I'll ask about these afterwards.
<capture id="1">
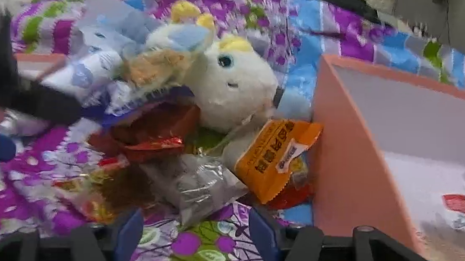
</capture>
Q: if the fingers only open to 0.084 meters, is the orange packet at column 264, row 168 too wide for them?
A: No
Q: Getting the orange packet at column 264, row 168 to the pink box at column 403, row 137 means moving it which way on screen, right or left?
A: Right
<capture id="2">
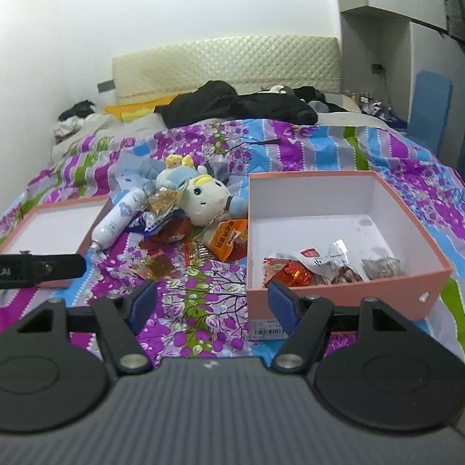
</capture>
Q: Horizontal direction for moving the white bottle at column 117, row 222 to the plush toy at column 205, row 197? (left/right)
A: Right
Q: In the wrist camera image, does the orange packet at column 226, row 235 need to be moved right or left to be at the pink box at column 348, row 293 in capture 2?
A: Right
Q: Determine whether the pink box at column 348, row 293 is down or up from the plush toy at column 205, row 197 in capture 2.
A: Down
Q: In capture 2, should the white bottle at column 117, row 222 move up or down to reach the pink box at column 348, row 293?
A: Down
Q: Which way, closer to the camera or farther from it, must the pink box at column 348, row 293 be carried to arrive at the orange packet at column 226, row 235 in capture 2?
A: Farther
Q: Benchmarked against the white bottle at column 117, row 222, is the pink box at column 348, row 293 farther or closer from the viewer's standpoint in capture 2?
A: Closer
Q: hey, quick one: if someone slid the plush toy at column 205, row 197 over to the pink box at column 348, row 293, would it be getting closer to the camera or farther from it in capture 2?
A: Closer
